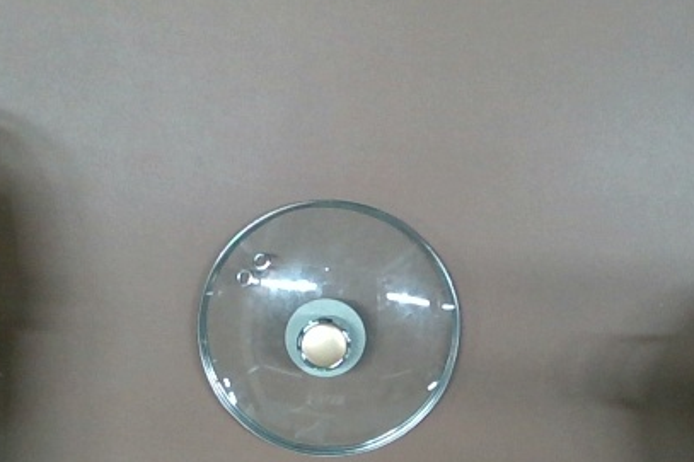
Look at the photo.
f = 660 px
**Question:** Measured side to side, is the lid at <328, 324> larger than 10 centimetres? Return a boolean.
**Answer:** True

**Question:** Estimate depth: the lid at <328, 324>. Tell me briefly.
**Answer:** It's about 56.3 centimetres away.

